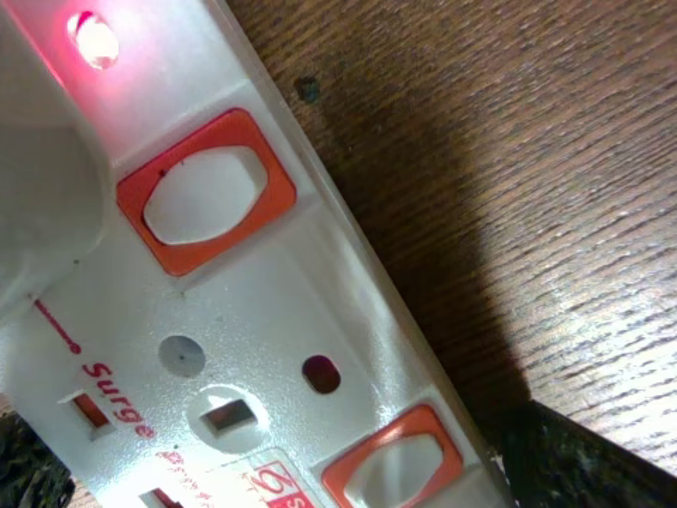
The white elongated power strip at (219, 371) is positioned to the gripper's left.
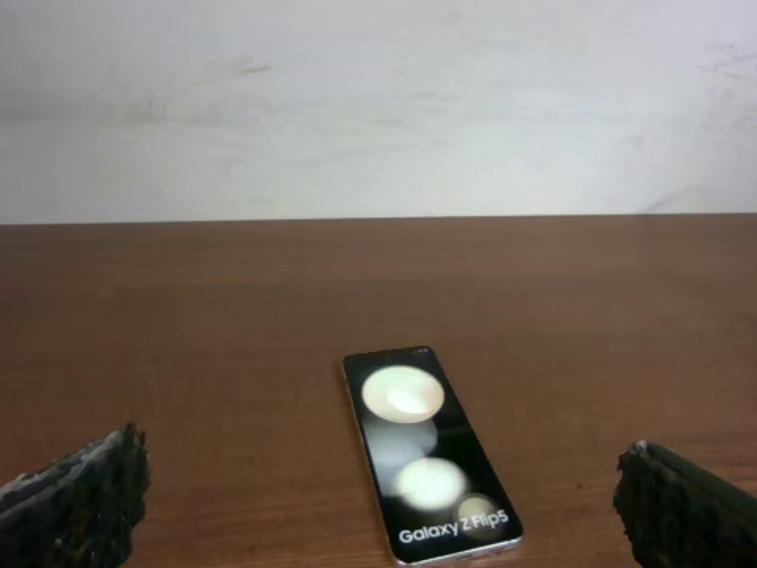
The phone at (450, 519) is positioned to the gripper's right.
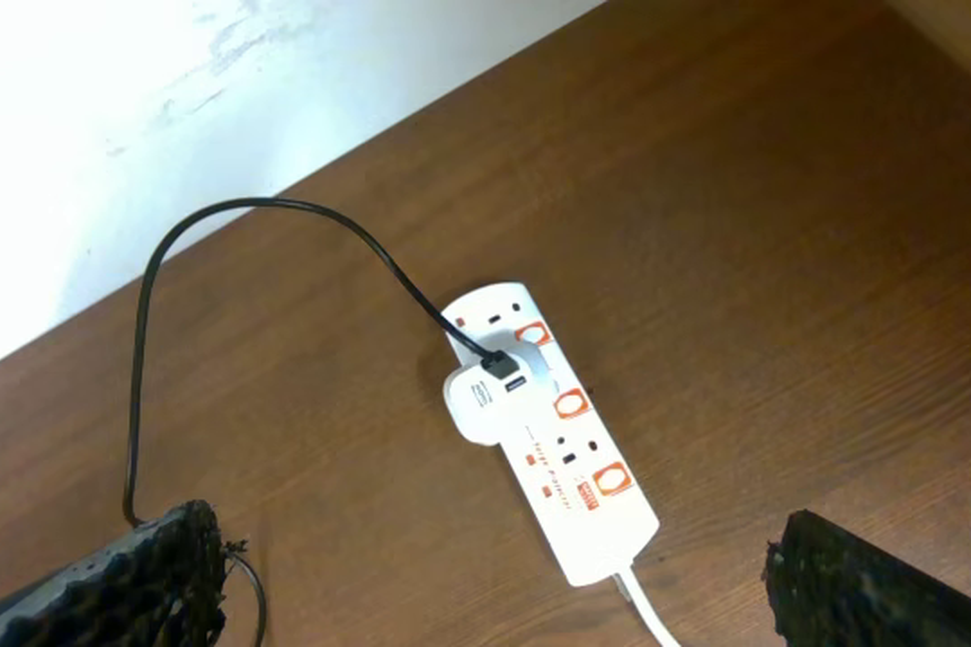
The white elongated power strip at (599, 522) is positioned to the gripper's right.
